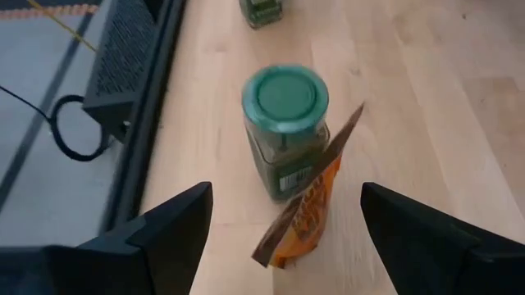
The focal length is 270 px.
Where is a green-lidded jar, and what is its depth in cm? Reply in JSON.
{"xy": [285, 93], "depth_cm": 13.2}
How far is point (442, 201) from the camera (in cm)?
20.4
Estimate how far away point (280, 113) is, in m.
0.126
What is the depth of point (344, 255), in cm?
19.2
